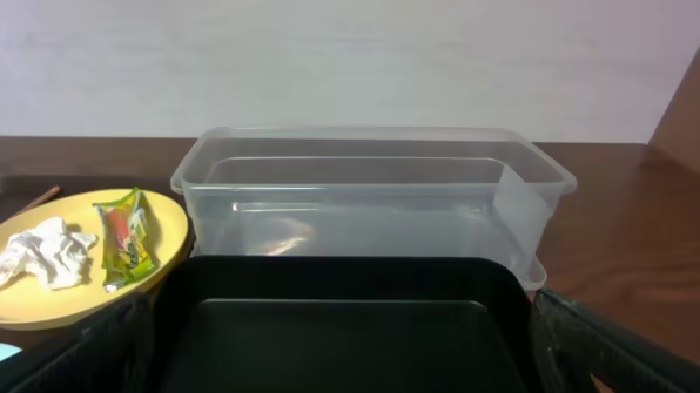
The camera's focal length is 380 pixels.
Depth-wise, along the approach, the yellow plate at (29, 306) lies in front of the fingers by 16.1 cm.
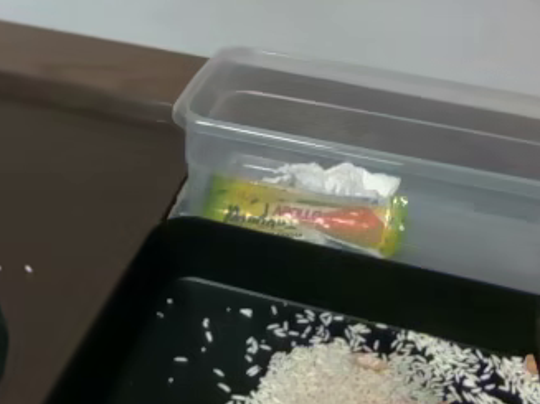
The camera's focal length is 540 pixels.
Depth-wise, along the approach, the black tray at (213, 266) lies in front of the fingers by 18.9 cm.
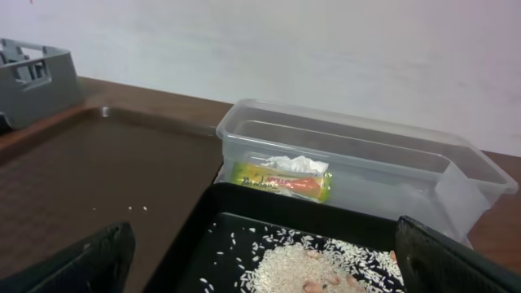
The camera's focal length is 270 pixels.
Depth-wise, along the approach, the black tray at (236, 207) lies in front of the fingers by 18.9 cm.
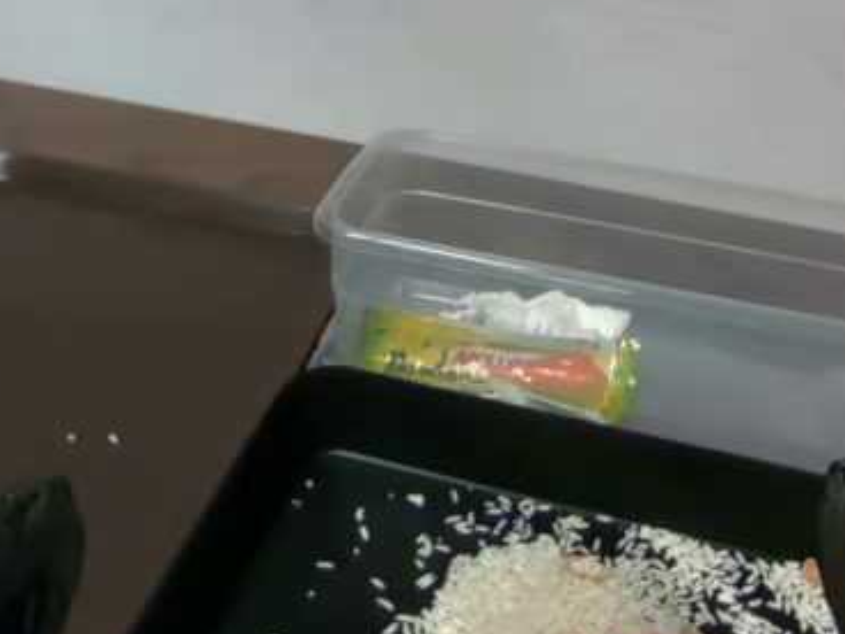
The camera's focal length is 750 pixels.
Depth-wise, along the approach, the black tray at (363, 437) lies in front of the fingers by 18.9 cm.
